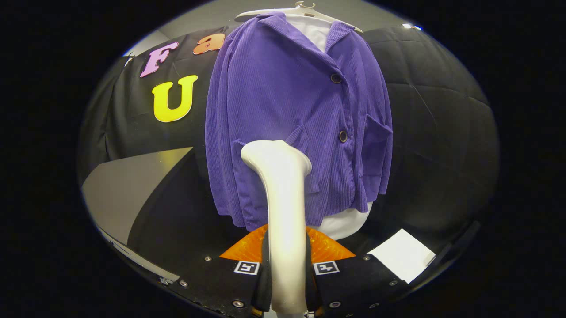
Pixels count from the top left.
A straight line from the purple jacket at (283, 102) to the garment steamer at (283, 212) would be 0.19 m long.
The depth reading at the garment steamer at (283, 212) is 0.11 m.
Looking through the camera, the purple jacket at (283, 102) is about 0.22 m away.
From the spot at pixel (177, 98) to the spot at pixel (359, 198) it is 0.94 m.
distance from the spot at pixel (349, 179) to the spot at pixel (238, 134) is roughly 0.22 m
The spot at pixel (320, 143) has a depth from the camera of 0.25 m.
